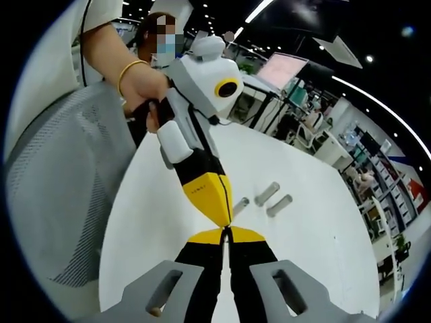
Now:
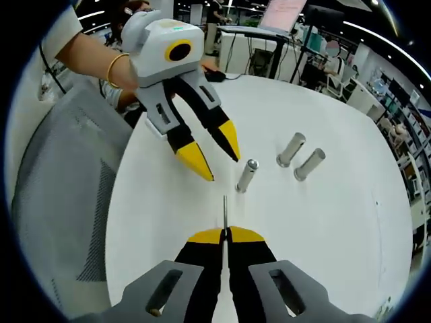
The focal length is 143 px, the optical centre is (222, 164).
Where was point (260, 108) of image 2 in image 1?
[245, 156]
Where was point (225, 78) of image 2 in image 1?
[218, 122]
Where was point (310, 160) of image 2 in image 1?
[280, 202]
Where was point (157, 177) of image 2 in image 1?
[160, 198]
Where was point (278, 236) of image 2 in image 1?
hidden
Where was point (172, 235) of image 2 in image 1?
[172, 249]
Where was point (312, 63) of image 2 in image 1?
[290, 114]
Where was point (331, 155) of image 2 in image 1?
[298, 200]
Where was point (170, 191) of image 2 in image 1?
[172, 213]
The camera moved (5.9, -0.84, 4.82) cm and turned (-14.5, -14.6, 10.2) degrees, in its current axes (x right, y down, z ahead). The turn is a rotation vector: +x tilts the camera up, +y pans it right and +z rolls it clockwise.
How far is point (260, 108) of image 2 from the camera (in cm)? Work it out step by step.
In image 1: (245, 156)
Lens distortion: too large to triangulate
Depth ≈ 30.9 cm
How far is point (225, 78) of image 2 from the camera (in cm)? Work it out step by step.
In image 1: (218, 122)
Lens distortion: too large to triangulate
Depth ≈ 36.6 cm
